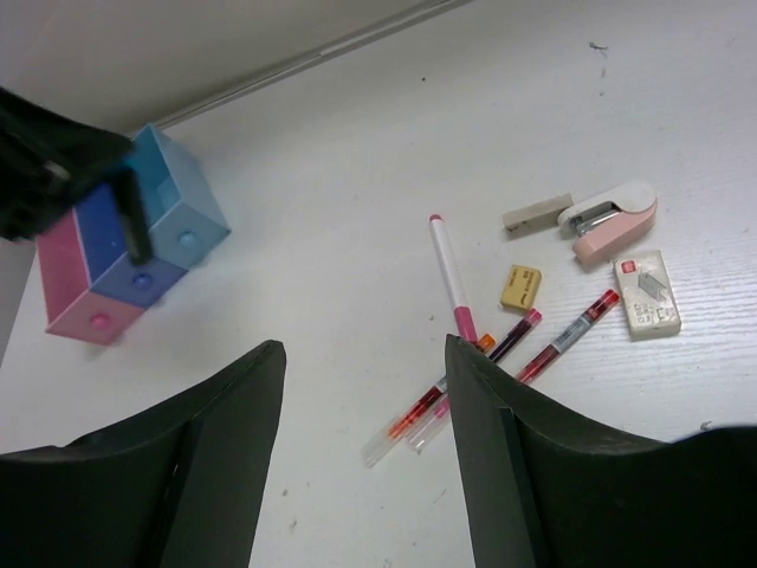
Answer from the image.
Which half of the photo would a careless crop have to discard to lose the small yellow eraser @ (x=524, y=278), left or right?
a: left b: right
b: right
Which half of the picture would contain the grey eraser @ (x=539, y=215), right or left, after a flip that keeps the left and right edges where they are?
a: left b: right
b: right
